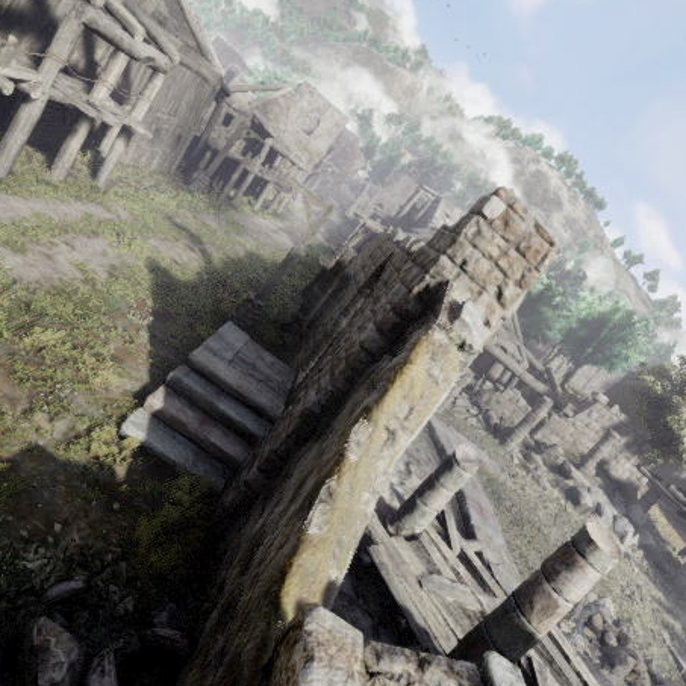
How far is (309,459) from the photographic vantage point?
263 inches

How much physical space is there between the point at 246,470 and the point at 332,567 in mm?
3396

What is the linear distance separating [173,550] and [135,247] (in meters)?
9.18

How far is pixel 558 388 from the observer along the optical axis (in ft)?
83.1

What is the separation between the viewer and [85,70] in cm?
1604

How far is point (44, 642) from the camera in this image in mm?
5116

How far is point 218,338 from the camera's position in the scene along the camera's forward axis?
12149 mm

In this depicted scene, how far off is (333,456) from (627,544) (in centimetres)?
1776

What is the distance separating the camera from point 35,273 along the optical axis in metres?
10.1

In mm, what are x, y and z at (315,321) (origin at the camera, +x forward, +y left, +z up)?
(16009, 867, 772)

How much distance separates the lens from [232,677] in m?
4.39

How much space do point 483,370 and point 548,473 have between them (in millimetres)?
10065

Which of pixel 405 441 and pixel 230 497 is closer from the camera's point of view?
pixel 405 441

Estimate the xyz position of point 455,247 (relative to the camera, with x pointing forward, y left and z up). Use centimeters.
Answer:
(664, -158, 136)

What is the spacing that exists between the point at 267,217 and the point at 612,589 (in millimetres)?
29589

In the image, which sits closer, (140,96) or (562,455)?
(140,96)

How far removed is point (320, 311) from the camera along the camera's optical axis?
15.9m

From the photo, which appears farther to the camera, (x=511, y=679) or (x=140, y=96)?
(x=140, y=96)

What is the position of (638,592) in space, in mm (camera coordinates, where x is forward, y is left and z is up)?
(16431, -9808, -8174)

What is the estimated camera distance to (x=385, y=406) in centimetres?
601

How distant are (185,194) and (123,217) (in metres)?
8.14

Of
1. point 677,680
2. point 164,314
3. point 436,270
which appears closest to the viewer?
point 436,270

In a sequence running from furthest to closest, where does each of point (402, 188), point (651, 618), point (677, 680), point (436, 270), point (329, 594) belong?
1. point (402, 188)
2. point (651, 618)
3. point (677, 680)
4. point (436, 270)
5. point (329, 594)
